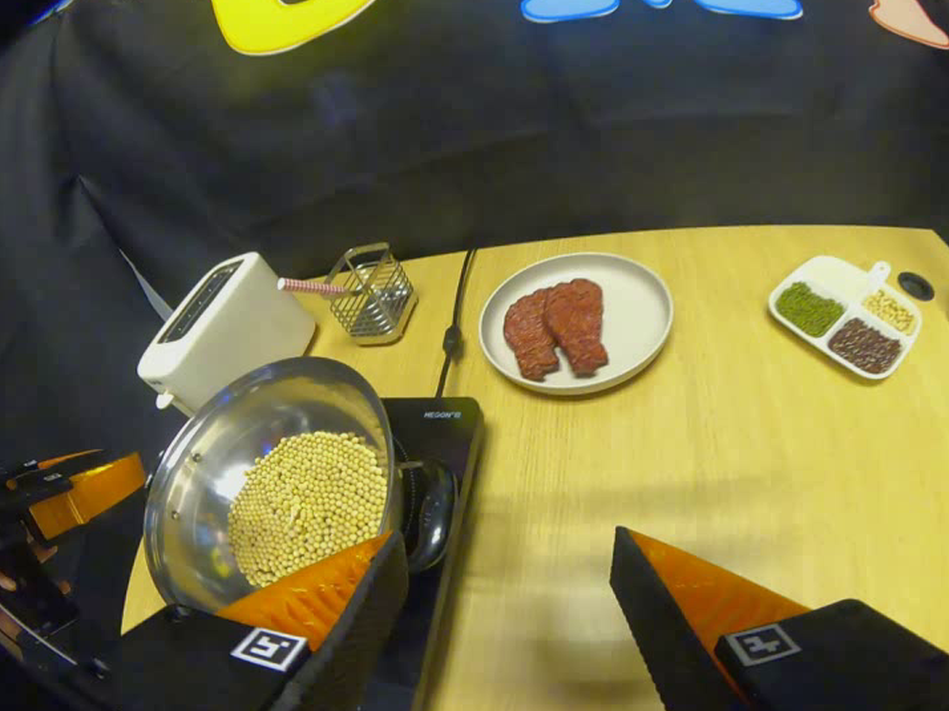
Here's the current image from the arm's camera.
What would you say the width of the plate seen at (638, 295) is?
Answer:
approx. 212 millimetres
